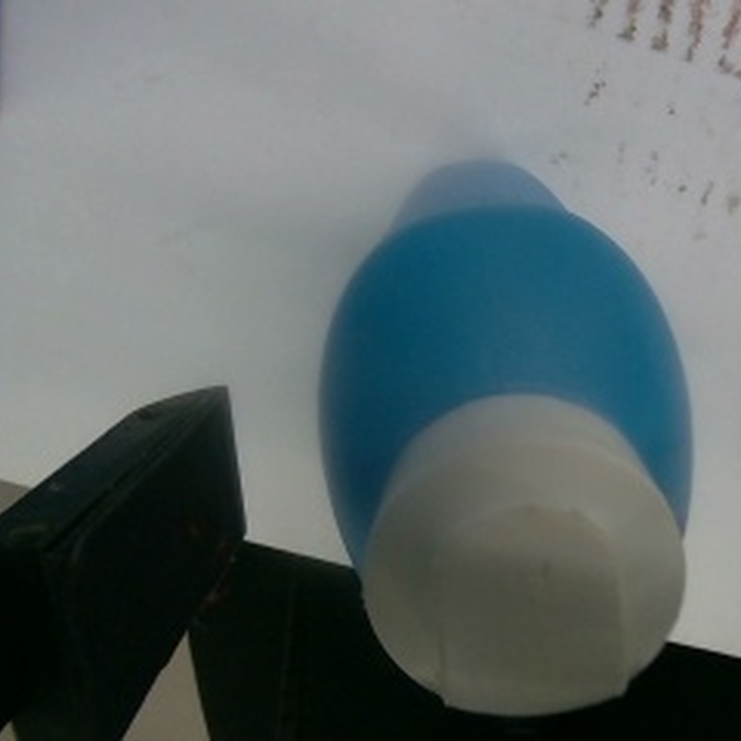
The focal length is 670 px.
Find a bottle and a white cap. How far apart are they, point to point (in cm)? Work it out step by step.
Bottle: pixel (507, 409), depth ≈ 7.3 cm
White cap: pixel (523, 563), depth ≈ 5.7 cm
Offset in the image plane ≈ 1.2 cm
Depth offset = 7.3 - 5.7 = 1.6 cm
Total distance = sqrt(offset in the image plane^2 + depth offset^2) = sqrt(1.2^2 + 1.6^2) = 2.0 cm
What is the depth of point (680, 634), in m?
0.30
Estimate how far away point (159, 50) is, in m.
0.22
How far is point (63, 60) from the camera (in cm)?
22.0
